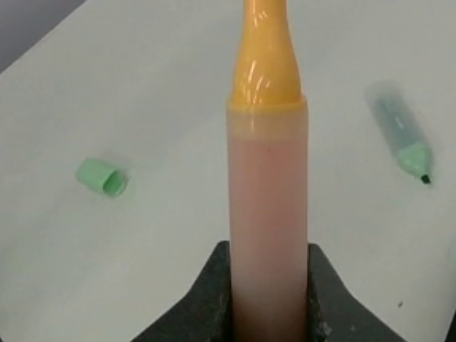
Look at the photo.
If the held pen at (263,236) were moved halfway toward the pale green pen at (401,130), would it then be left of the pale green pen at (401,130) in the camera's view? yes
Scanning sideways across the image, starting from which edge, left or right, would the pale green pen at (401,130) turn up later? left
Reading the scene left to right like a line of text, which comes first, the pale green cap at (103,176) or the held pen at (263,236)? the pale green cap
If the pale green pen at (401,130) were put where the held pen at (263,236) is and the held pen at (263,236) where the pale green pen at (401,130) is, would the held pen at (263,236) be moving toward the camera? no
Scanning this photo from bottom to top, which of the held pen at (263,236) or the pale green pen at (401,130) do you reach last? the pale green pen
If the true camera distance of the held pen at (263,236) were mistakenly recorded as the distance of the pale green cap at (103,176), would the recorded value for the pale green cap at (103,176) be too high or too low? too low
